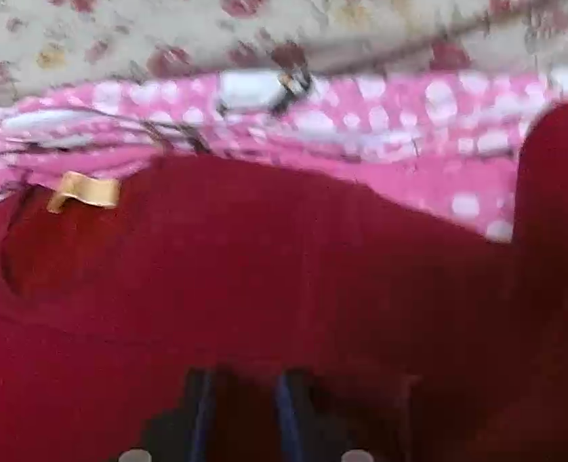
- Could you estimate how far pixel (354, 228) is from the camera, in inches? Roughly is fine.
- Depth: 6 inches.
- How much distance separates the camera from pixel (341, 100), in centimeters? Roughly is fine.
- Looks like 21 centimeters.
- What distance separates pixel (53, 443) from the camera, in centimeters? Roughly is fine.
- Depth: 11 centimeters.
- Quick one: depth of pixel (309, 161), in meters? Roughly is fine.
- Looks like 0.22 meters.
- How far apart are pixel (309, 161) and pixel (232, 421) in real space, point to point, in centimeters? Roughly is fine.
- Roughly 15 centimeters in a straight line.
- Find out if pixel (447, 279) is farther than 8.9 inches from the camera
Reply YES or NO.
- NO
